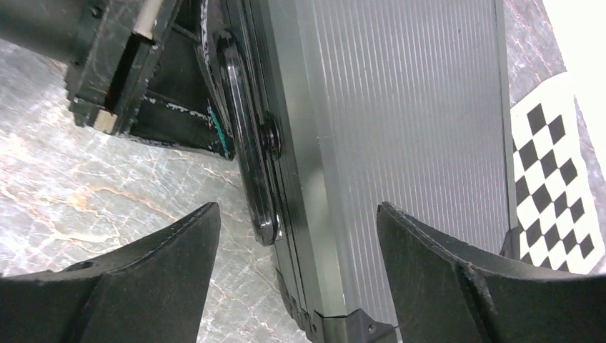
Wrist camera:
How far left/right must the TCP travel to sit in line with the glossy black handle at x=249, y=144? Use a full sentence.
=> Laterally, the glossy black handle at x=249, y=144 lies away from the gripper tips by 3.1 centimetres left.
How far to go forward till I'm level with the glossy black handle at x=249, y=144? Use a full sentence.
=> Looking down the gripper's axis, the fingertips are behind the glossy black handle at x=249, y=144 by 5.5 centimetres.
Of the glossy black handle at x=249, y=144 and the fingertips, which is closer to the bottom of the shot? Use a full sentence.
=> The fingertips are nearer the bottom of the shot than the glossy black handle at x=249, y=144.
